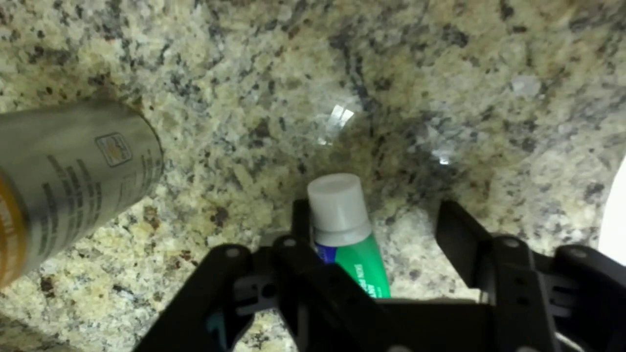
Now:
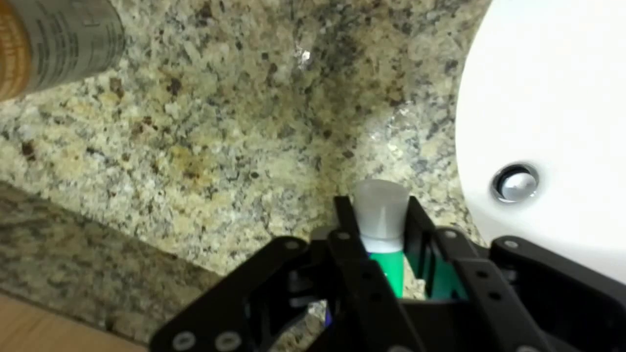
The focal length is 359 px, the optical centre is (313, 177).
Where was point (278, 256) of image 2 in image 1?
on the gripper
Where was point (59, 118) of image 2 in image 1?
[84, 251]
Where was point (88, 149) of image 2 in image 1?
[114, 287]
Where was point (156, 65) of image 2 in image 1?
[199, 192]
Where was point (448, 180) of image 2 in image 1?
hidden
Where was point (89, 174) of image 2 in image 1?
[115, 314]
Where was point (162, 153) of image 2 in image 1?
hidden
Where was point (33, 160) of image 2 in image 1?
[52, 297]
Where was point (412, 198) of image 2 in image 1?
moved
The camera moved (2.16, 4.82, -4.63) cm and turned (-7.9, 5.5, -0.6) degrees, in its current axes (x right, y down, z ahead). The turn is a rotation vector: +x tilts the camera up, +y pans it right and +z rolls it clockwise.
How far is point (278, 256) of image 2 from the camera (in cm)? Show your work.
Same point in image 1: it moves with the camera, so can't triangulate
Estimated depth ≈ 11.3 cm
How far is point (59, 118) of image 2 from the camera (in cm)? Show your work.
Same point in image 1: (84, 251)
Lens distortion: small
Without the rotation = (84, 251) rotated by (7.9, -5.5, 0.6) degrees = (37, 201)
Shift in y = 201 - 118 = 83 px
Pixels from centre = 201 - 177 = 24 px
Depth = (focal length * move down - pixels from centre * move ahead) / shift = (359 * 4.82 - 24 * (-4.63)) / 83 = (1730.38 - (-111.12)) / 83 = 1841.5 / 83 = 22.2 cm
